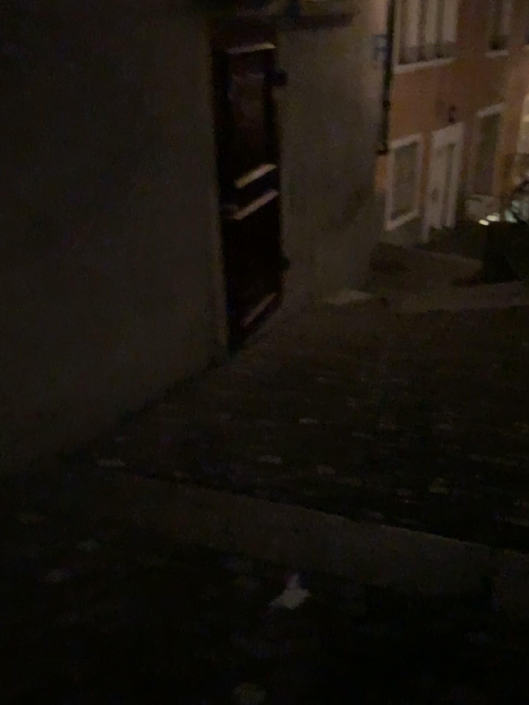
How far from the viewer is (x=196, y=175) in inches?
138

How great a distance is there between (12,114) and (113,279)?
2.95 feet

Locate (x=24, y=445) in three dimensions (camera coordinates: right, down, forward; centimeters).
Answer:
(-91, 35, 250)

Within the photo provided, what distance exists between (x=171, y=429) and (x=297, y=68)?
9.44 feet

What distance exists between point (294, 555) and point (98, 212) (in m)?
1.60

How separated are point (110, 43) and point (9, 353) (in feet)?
4.33

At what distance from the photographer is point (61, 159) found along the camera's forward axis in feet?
8.09

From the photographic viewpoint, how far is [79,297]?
8.92ft

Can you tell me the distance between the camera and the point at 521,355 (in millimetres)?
4386

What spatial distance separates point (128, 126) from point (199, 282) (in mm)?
1116

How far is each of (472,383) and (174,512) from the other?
2.25 m

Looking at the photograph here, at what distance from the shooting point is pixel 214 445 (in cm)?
297

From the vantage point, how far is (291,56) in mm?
4474

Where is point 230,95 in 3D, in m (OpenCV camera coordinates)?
(-0.20, -1.47, 3.71)

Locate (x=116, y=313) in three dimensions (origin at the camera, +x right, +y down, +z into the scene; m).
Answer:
(-0.68, -0.18, 2.99)

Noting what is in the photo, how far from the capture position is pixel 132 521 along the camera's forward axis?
7.39 ft

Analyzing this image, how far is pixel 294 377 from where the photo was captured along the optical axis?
3.92 m

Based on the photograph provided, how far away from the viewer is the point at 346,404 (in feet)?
11.6
